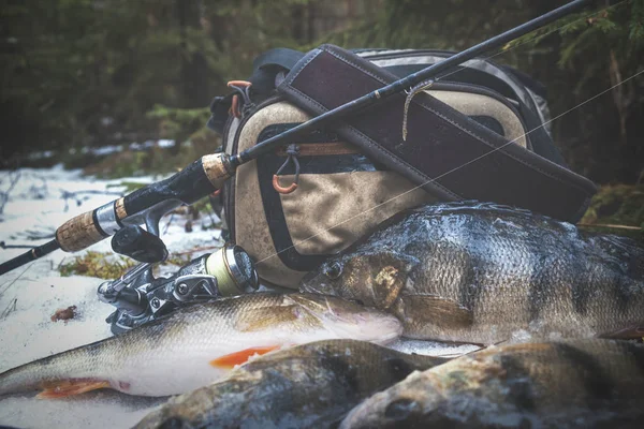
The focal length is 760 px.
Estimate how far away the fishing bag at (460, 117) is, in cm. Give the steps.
Endpoints: (222, 192), (548, 114)
True size ≈ 32.2 cm
Size in pixels = √((548 − 222)² + (192 − 114)²) = 335 px
Depth = focal length × true size / size in pixels = 760 × 32.2 / 335 = 73.1 cm
